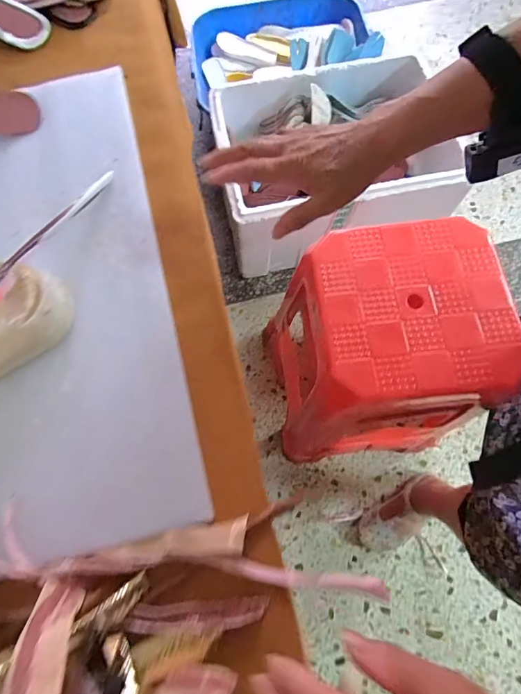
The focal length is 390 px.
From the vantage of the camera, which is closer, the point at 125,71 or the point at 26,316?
the point at 26,316

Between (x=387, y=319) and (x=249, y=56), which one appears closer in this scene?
(x=387, y=319)

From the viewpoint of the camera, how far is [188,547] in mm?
294

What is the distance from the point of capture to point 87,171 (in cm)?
40.3

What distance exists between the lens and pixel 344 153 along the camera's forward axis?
0.32 m

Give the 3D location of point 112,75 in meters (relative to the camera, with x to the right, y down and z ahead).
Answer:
(-0.172, -0.315, 0.434)

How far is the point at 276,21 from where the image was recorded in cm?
118.2

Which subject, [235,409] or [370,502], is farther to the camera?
[370,502]

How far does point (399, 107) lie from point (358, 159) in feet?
0.16

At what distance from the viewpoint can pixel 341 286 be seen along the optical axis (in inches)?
23.40

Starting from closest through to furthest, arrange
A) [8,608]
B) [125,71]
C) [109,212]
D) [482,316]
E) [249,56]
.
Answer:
[8,608]
[109,212]
[125,71]
[482,316]
[249,56]

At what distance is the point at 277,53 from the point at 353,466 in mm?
1238

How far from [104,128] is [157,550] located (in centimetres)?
42.6

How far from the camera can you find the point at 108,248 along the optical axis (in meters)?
0.37

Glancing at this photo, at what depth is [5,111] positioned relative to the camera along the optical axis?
1.329 ft

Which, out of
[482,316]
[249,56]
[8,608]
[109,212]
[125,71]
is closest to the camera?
[8,608]

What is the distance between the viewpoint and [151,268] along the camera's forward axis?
37.1 centimetres

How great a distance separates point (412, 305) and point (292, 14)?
3.678 feet

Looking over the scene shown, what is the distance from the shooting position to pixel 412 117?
304 mm

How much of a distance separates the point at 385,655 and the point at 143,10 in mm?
703

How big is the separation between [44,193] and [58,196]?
16 mm

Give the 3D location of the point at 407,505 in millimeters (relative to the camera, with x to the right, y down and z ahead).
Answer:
(329, 358, 914)

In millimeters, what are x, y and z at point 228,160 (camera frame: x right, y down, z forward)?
(-30, -172, 353)
